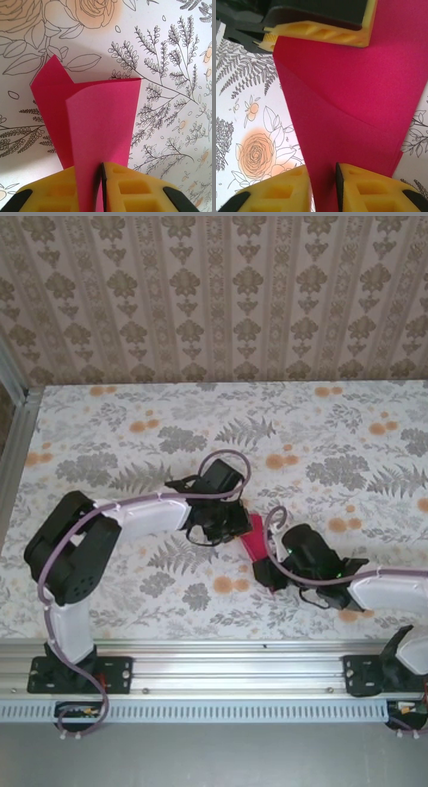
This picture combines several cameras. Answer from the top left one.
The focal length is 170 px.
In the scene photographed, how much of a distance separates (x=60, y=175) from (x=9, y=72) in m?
0.051

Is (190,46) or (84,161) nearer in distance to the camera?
(84,161)

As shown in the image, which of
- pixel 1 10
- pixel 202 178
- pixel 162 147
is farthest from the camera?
pixel 202 178

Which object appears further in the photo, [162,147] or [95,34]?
[162,147]

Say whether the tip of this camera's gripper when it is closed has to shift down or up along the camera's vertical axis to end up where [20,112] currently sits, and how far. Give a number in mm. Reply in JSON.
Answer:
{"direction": "up", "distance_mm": 31}

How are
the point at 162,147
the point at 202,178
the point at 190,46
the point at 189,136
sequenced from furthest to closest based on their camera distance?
1. the point at 202,178
2. the point at 189,136
3. the point at 162,147
4. the point at 190,46

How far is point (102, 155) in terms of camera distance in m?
0.086

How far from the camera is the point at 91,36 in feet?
0.296

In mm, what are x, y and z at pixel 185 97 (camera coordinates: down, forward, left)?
(-7, 160, -71)

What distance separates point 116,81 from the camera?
103 millimetres

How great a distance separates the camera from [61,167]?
10.8cm

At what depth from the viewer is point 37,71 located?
0.081m

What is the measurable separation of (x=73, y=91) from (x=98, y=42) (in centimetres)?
3.3

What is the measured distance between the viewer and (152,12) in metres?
0.107

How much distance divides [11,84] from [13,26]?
2.5cm

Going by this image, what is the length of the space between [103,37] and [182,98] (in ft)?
0.323

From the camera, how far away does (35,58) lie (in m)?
0.078

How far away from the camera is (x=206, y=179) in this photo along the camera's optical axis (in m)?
0.269

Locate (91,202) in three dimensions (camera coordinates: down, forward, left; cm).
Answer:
(4.4, 7.7, 0.7)

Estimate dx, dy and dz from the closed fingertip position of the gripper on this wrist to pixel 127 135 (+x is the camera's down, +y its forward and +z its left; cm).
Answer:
(-1.4, 2.6, -1.9)

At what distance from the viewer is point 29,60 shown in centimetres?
7.7

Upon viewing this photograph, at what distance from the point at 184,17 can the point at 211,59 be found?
0.195 feet

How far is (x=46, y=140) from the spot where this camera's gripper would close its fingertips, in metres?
0.033

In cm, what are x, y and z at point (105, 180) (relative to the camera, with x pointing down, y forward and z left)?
(3.0, 7.0, 0.0)

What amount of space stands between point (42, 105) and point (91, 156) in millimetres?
35

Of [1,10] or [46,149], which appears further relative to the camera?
[46,149]

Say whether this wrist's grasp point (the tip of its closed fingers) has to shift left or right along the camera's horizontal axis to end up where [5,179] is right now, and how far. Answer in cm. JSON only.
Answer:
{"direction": "left", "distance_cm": 5.0}
